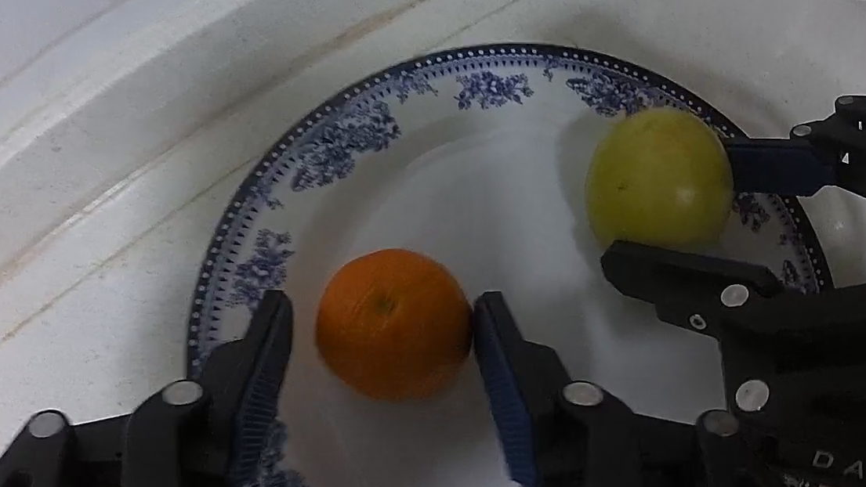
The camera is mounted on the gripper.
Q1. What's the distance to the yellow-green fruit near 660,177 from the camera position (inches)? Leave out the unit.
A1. 4.4

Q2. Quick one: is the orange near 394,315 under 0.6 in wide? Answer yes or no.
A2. no

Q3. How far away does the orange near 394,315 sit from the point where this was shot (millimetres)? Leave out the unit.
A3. 99

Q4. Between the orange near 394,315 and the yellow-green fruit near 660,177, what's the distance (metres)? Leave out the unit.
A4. 0.077

